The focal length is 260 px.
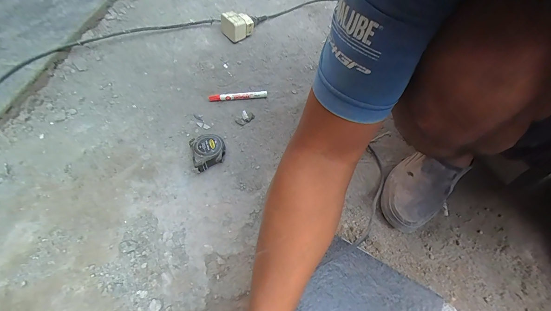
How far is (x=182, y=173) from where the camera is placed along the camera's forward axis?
1.845 feet

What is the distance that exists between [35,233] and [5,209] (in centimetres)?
9.5

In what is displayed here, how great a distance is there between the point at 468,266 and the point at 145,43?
3.055 ft

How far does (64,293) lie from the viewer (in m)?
0.442

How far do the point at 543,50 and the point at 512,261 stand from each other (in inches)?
19.54

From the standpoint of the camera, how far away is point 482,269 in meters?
0.487

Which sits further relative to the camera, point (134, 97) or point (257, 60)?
point (257, 60)

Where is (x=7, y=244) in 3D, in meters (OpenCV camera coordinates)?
(-0.491, 0.162, 0.479)

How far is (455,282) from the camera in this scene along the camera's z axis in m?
0.474

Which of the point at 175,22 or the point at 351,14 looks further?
the point at 175,22

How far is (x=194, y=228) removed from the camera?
0.501m

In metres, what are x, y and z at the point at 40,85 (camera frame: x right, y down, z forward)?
(-0.597, -0.176, 0.662)

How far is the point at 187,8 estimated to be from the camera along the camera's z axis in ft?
2.639

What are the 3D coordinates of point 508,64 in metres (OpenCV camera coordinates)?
(0.163, -0.064, 0.182)

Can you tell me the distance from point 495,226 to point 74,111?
0.984 m

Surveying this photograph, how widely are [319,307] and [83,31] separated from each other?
938 millimetres

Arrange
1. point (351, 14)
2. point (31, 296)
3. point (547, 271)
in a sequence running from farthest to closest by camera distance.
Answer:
point (547, 271) → point (31, 296) → point (351, 14)

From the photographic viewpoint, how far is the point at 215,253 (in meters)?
0.484

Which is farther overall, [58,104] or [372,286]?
[58,104]

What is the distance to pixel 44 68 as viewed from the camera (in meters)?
0.680

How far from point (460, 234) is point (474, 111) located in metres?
0.428

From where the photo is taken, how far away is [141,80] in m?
0.690

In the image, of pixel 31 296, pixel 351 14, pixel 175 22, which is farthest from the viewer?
pixel 175 22
